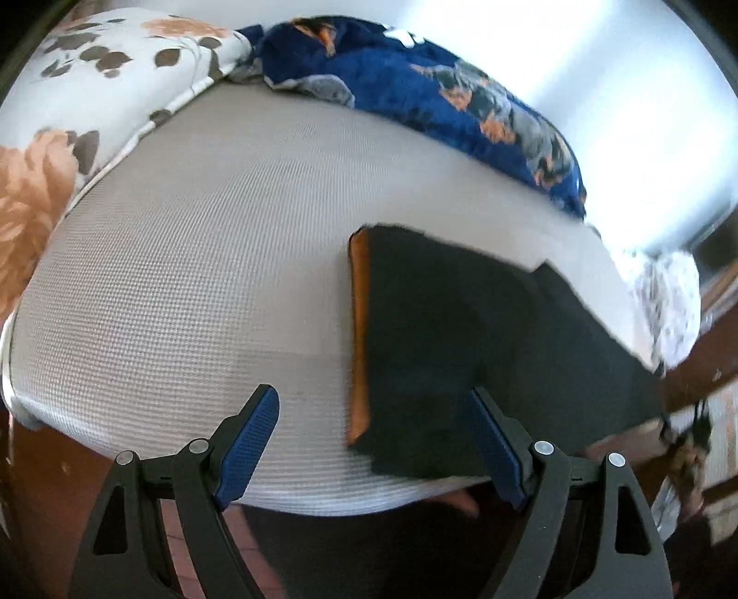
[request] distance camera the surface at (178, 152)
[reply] The depth is 8.1 inches.
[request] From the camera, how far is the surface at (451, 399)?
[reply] The camera is 6.7 inches from the surface at (451, 399).
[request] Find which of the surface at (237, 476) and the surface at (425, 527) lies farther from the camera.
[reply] Looks like the surface at (425, 527).
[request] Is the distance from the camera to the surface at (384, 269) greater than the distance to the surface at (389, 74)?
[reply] No.
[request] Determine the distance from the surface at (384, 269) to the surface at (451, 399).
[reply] 3.8 inches
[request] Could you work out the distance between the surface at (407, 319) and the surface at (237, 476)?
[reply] About 5.5 inches.
